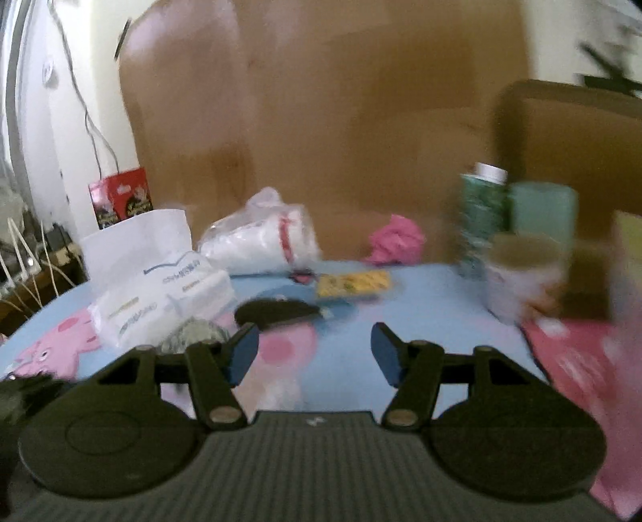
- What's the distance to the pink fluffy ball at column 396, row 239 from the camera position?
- 352 mm
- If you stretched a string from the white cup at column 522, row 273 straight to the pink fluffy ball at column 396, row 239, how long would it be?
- 171 mm
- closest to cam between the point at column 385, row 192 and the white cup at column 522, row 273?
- the white cup at column 522, row 273
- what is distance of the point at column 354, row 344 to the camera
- 245 mm
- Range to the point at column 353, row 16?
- 293 mm
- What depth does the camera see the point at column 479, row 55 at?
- 259 mm
